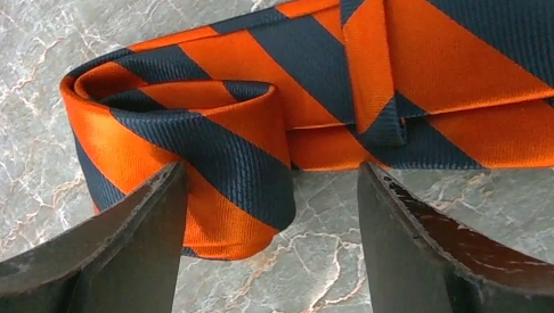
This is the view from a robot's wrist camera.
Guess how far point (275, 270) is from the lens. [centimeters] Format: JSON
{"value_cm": 18.7}
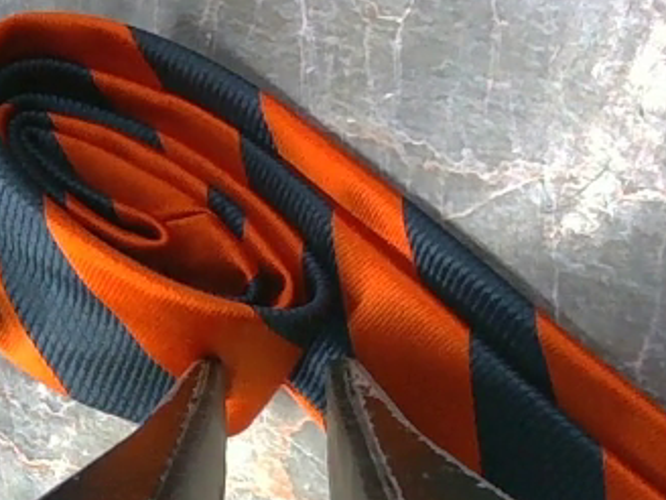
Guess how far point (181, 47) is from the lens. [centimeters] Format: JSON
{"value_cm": 15.4}
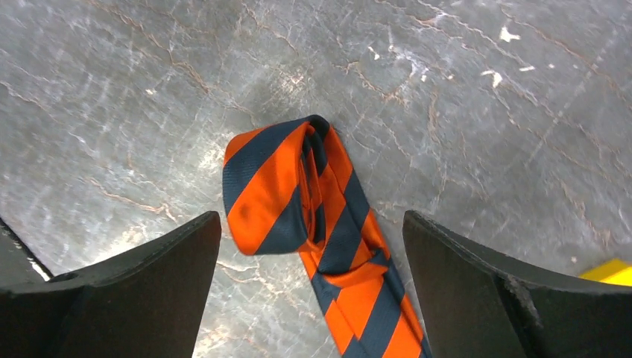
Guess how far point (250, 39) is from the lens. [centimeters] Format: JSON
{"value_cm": 20.4}
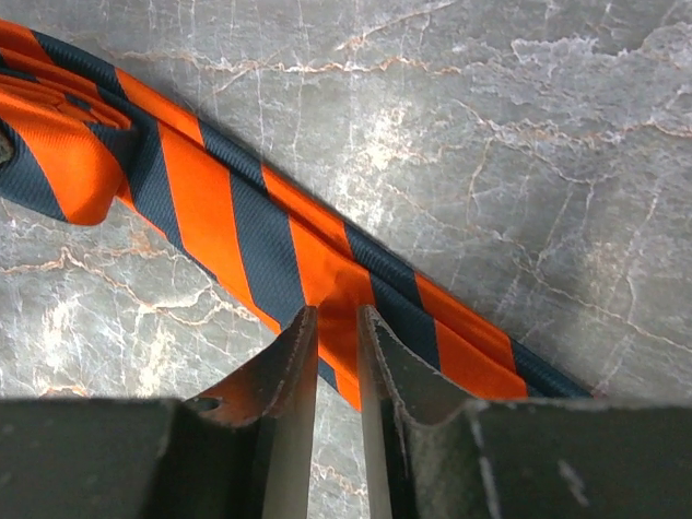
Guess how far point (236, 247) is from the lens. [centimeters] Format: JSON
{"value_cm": 15.9}
